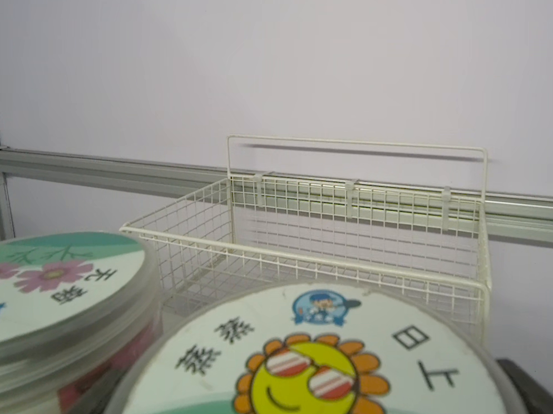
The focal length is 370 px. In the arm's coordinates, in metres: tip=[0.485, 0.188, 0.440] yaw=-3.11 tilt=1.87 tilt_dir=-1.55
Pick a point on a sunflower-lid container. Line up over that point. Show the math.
Sunflower-lid container: at (313, 398)
Where the gripper would land: (311, 382)
Gap right in the picture ≈ 0.001 m
Gap up in the picture ≈ -0.025 m
Picture right, in the arm's axes = (cos(yaw), sin(yaw)) = (cos(-3.11), sin(-3.11)) = (-1.000, -0.032)
Picture up, in the arm's axes = (-sin(yaw), cos(yaw)) = (0.032, -1.000)
Move = gap right × picture right + gap up × picture up = 0.001 × (-1.000, -0.032) + (-0.025) × (0.032, -1.000) = (-0.002, 0.025) m
New position = tip + move = (0.485, 0.188) + (-0.002, 0.025) = (0.483, 0.213) m
Distance to move = √((-0.002)² + 0.025²) = 0.025 m
Lined up already (within 0.02 m)? 0.025 ≥ 0.02, so no
